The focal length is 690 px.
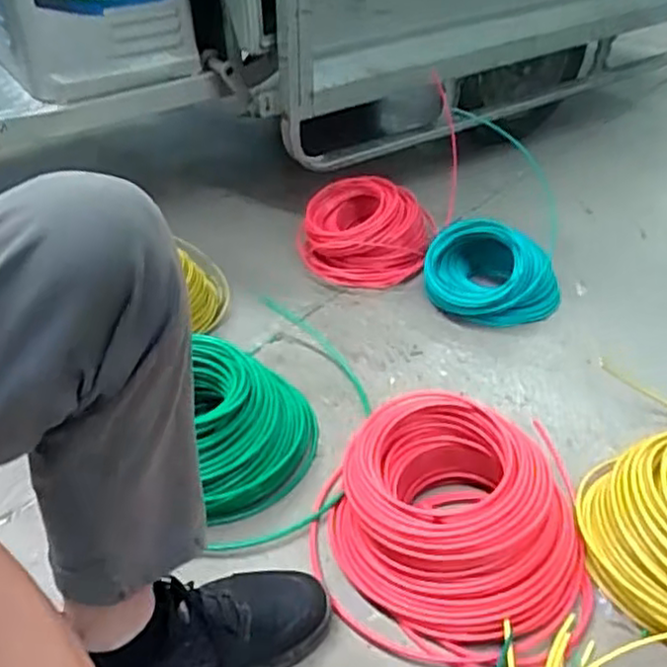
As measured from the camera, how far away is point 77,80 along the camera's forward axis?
118.6 centimetres

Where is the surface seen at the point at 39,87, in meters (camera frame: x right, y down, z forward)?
(-0.498, -0.416, 1.171)

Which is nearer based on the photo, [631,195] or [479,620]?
[479,620]

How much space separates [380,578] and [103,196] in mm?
506

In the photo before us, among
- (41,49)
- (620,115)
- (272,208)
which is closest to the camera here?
(41,49)

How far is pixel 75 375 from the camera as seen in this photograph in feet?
1.334

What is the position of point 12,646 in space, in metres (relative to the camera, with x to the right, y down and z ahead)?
(-0.152, 0.148, 0.332)

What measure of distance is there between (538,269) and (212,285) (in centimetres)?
52.4

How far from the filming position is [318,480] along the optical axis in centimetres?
86.4

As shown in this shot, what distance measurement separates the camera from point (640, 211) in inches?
55.83

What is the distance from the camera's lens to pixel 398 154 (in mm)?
1396

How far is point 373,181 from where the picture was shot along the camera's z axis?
1.220m

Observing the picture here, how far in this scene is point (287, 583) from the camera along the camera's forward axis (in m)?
0.720

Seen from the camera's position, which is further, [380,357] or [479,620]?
[380,357]

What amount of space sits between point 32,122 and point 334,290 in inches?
24.03

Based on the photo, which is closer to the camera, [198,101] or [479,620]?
[479,620]

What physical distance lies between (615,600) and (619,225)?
900 millimetres

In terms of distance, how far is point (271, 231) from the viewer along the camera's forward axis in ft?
4.396

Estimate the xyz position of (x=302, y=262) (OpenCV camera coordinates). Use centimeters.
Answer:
(-5.4, -12.6, 122.3)

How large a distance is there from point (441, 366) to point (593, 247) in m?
0.540

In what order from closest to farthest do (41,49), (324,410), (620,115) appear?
(324,410) < (41,49) < (620,115)

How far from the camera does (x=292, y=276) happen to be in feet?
3.993

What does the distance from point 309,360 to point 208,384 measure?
0.661 ft
